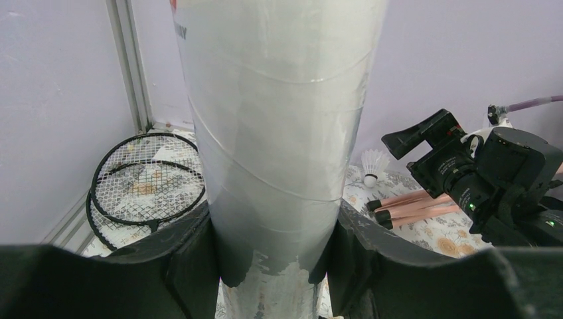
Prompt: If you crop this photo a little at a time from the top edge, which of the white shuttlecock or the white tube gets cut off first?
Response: the white tube

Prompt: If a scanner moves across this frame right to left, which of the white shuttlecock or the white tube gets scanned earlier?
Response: the white shuttlecock

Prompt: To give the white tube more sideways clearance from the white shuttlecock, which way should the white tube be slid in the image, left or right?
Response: left

